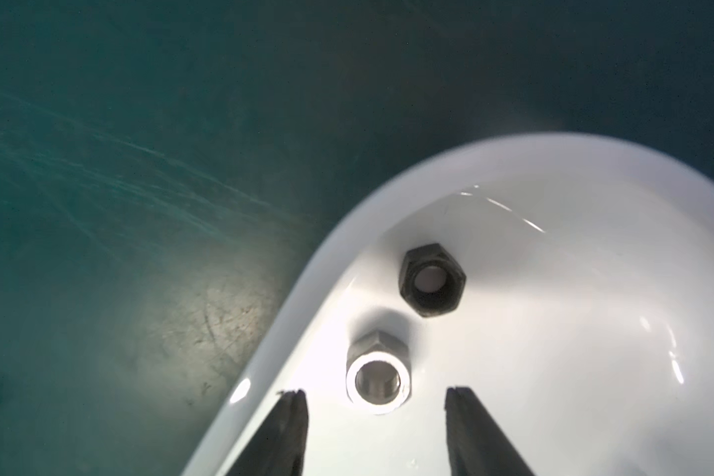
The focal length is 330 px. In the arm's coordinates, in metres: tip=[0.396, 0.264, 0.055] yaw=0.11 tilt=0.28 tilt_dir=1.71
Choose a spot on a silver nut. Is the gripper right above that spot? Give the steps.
Silver nut: pixel (377, 379)
Going straight down, the gripper lands at: (381, 367)
Error right in the image: about -0.001 m
Error up in the image: about -0.004 m
Image right, in the arm's axes = (cos(yaw), sin(yaw)) = (cos(0.11), sin(0.11)) = (0.994, 0.110)
Image up, in the arm's axes = (-sin(yaw), cos(yaw)) = (-0.110, 0.994)
Move = error right * image right + error up * image up = -0.001 * (0.994, 0.110) + (-0.004) * (-0.110, 0.994) = (-0.001, -0.004) m
Goal = tip + move = (0.396, 0.264) + (-0.001, -0.004) = (0.395, 0.260) m
Distance to move = sqrt((-0.001)^2 + (-0.004)^2) = 0.004 m
Lined up (within 0.02 m)? 0.004 < 0.02, so yes
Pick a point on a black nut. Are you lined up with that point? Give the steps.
Black nut: pixel (433, 281)
Going straight down, the gripper lands at: (381, 367)
Error right in the image: about 0.018 m
Error up in the image: about 0.031 m
Image right, in the arm's axes = (cos(yaw), sin(yaw)) = (cos(0.11), sin(0.11)) = (0.994, 0.110)
Image up, in the arm's axes = (-sin(yaw), cos(yaw)) = (-0.110, 0.994)
Move = error right * image right + error up * image up = 0.018 * (0.994, 0.110) + 0.031 * (-0.110, 0.994) = (0.014, 0.033) m
Goal = tip + move = (0.396, 0.264) + (0.014, 0.033) = (0.410, 0.297) m
Distance to move = sqrt(0.014^2 + 0.033^2) = 0.036 m
Lined up (within 0.02 m)? 0.036 >= 0.02, so no
